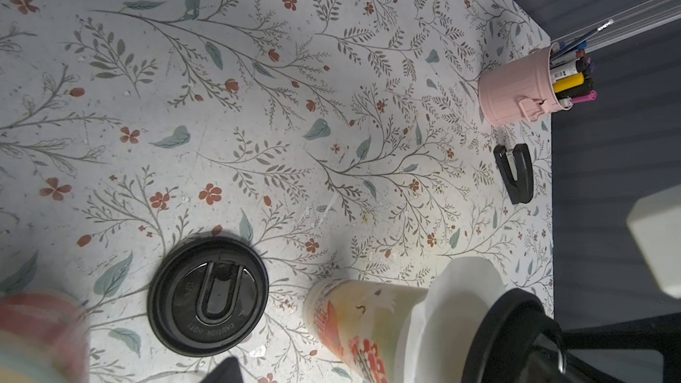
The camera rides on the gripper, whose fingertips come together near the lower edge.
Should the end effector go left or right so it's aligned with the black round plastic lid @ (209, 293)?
Left

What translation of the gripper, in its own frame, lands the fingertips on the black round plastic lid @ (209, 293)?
Left 0.134 metres; down 0.089 metres; forward 0.125 metres

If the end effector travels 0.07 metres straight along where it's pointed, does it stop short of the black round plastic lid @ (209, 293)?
Yes

